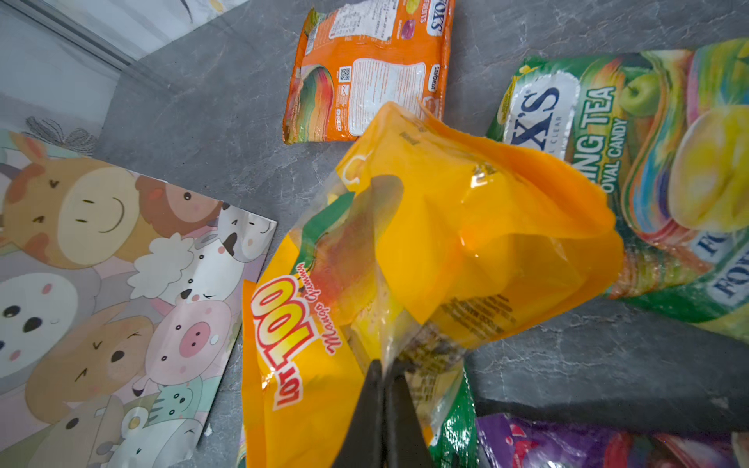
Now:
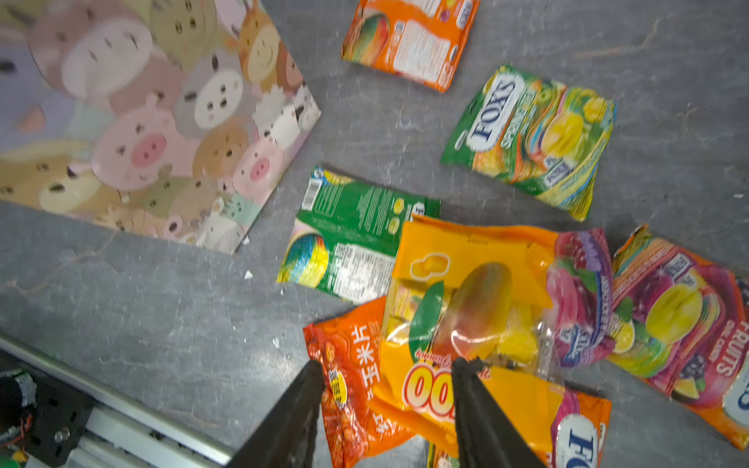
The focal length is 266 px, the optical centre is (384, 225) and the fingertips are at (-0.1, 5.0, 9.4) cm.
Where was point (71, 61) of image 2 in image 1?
out of view
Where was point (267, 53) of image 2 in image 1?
[108, 210]
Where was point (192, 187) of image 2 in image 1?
[59, 433]
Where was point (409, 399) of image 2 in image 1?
out of view
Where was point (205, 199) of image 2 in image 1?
[101, 429]
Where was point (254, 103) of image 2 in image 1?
[123, 281]
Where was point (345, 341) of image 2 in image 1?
out of view
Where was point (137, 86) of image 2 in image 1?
out of view
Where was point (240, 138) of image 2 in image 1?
[128, 328]
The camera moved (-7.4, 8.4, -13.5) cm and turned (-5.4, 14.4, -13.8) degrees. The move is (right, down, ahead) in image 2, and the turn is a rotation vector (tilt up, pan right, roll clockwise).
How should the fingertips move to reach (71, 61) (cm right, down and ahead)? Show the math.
Same point in image 1: out of view, so can't triangulate
Depth: about 13.0 cm
Right of the camera: about -15.4 cm
Down from the camera: about -7.5 cm
Offset = (right, down, depth) - fingertips = (-15.4, -7.5, 13.0) - (-0.1, 5.0, 9.4) = (-15.3, -12.5, 3.6) cm
Between the fingers? no
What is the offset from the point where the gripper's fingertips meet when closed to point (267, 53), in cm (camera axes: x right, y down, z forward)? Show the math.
Same point in image 1: (108, 210)
Lens distortion: small
With the camera's turn undone = (108, 210) rotated by (5.4, -14.4, 13.8) degrees = (-74, 68)
Disparity in x = -74 - 267 = -341 px
Pixels from centre = -74 - 384 = -458 px
Depth = (focal length * move right - pixels from centre * move ahead) / disparity = (266 * (-7.4) - (-458) * (-13.5)) / (-341) = (-1968.4 - 6183) / (-341) = -8151.4 / (-341) = 23.9 cm
Right of the camera: about -10.6 cm
Down from the camera: about -14.5 cm
Offset = (right, down, depth) - fingertips = (-10.6, -14.5, 23.9) - (-0.1, 5.0, 9.4) = (-10.5, -19.5, 14.5) cm
Between the fingers? no
